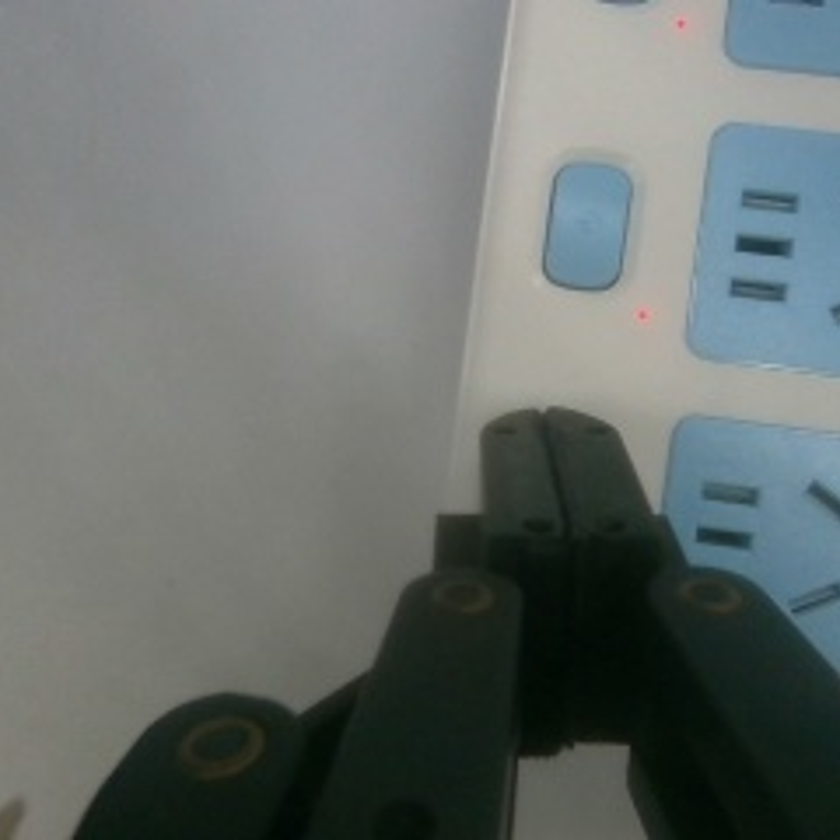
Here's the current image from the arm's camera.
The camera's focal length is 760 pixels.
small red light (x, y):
column 642, row 316
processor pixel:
Not in this picture.
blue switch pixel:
column 589, row 225
